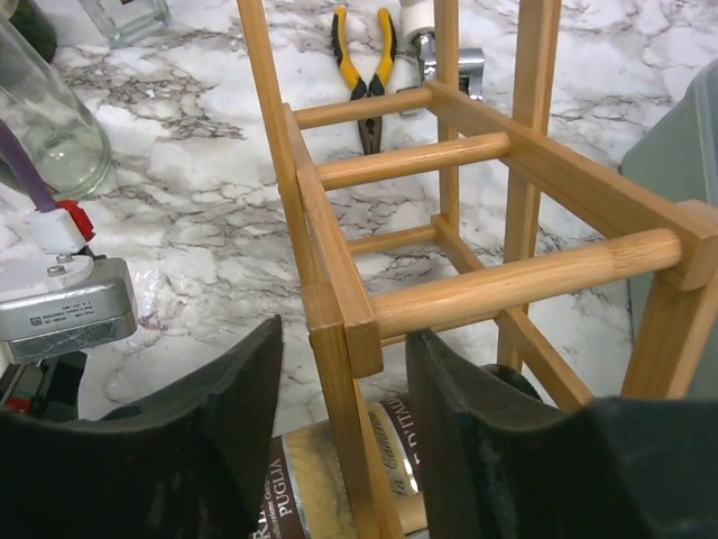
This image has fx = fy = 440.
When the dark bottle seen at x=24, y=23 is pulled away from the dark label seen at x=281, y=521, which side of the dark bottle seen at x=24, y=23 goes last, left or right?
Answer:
right
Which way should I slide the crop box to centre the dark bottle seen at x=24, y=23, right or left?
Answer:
left
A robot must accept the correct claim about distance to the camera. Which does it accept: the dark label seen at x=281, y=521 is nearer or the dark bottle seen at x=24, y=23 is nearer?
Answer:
the dark label is nearer
